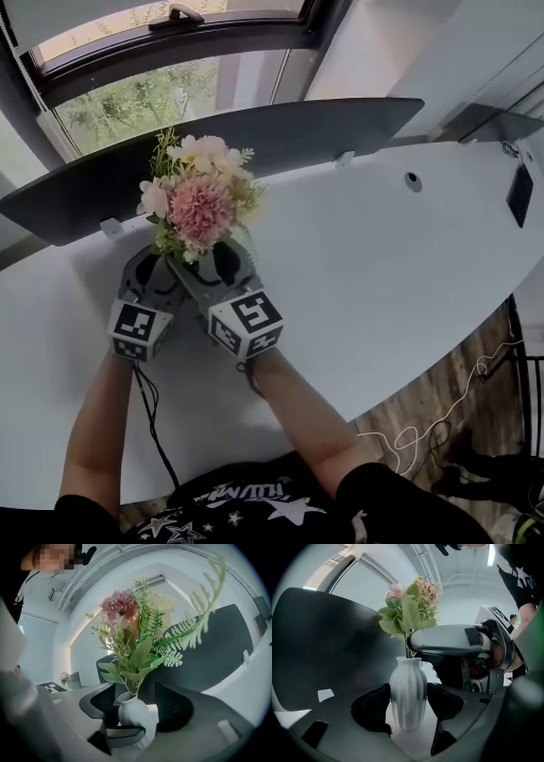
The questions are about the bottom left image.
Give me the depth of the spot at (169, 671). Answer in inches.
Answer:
Roughly 6.9 inches.
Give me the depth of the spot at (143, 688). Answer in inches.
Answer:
Roughly 7.9 inches.
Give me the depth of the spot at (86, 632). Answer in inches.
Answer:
Roughly 30.3 inches.
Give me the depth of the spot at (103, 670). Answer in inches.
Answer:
Roughly 10.8 inches.
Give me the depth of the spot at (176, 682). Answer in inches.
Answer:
Roughly 6.4 inches.
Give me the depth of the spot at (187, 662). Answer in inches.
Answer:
Roughly 6.1 inches.
